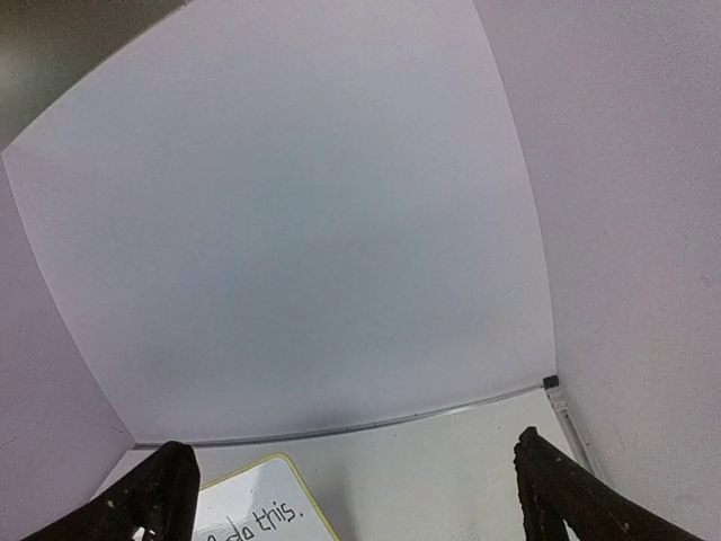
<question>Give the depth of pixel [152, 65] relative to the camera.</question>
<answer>About 59.6 centimeters.</answer>
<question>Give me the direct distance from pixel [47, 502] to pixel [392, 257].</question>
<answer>approx 99.8 centimeters</answer>
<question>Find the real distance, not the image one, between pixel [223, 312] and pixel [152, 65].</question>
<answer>About 51.4 centimeters apart.</answer>
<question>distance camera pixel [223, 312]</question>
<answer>Around 76.8 centimeters.</answer>
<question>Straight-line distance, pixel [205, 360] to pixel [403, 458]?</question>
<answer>That's roughly 48.4 centimeters.</answer>
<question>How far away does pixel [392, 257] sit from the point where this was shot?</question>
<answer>It's 67.0 centimeters away.</answer>
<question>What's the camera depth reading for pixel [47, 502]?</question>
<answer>62.8 centimeters from the camera.</answer>
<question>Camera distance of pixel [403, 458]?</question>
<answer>Pixel [403, 458] sits about 63.2 centimeters away.</answer>
